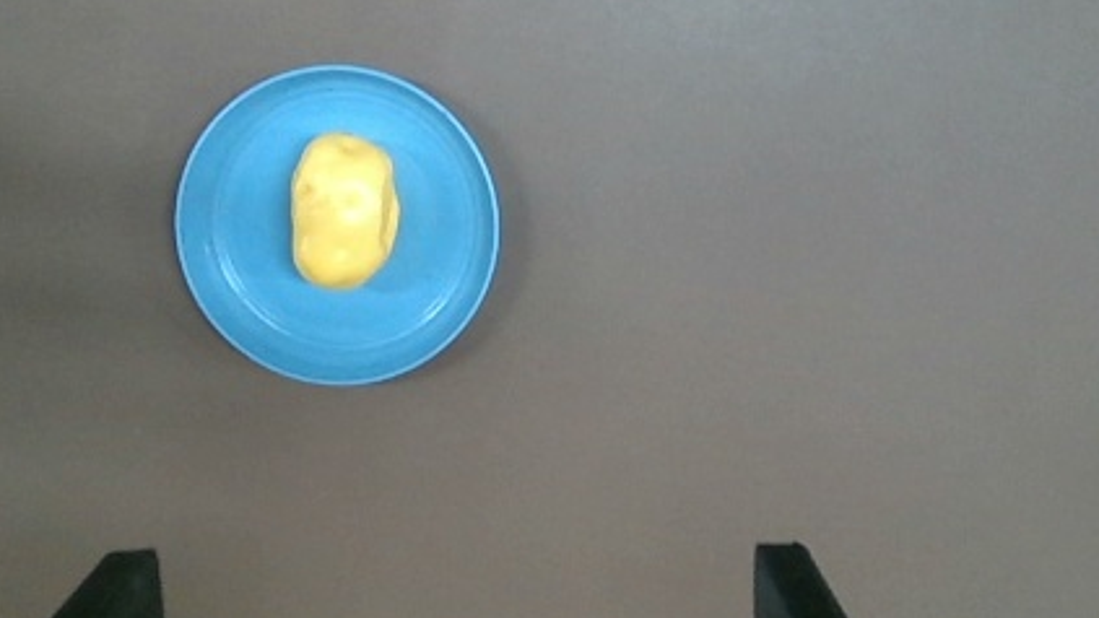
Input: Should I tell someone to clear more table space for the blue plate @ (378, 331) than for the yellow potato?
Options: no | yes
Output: yes
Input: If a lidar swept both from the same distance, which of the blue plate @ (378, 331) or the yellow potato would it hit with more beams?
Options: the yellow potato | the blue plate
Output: the blue plate
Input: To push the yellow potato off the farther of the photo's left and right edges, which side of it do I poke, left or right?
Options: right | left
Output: left
